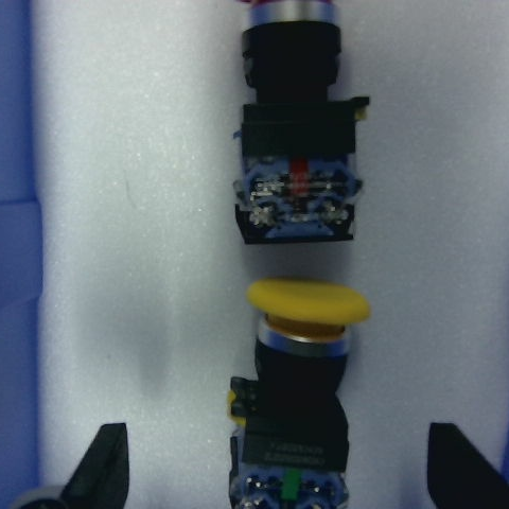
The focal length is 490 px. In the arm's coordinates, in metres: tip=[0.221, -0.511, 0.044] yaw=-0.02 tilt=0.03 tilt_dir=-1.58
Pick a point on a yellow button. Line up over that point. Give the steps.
Yellow button: pixel (311, 301)
Spot straight below the gripper: (282, 432)
Offset right in the picture ≈ 0.009 m
Offset up in the picture ≈ 0.044 m
Picture right, in the arm's axes = (cos(yaw), sin(yaw)) = (cos(-0.02), sin(-0.02)) = (1.000, -0.020)
Picture up, in the arm's axes = (-sin(yaw), cos(yaw)) = (0.020, 1.000)
Move = offset right * picture right + offset up * picture up = 0.009 * (1.000, -0.020) + 0.044 * (0.020, 1.000) = (0.010, 0.044) m
Target = tip + move = (0.221, -0.511) + (0.010, 0.044) = (0.231, -0.467) m
Distance to move = sqrt(0.010^2 + 0.044^2) = 0.045 m
Lined up before the move (within 0.02 m)? 0.045 >= 0.02, so no
